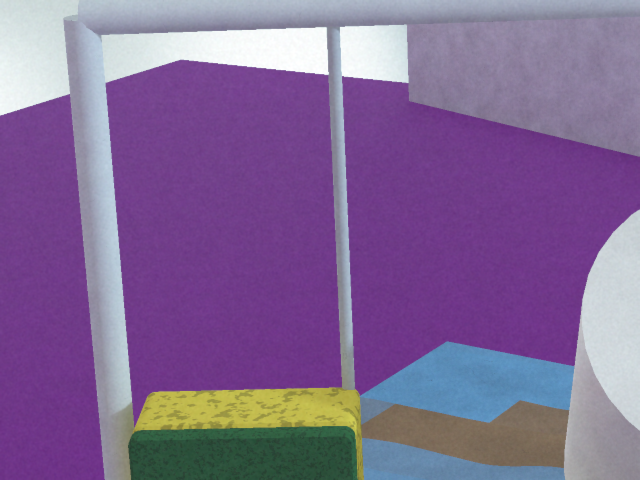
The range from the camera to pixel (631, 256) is 482 mm.
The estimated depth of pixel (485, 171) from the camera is 4972 mm.
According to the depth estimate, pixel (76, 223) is 4665 mm from the camera.
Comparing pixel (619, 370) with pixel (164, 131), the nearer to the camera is pixel (619, 370).
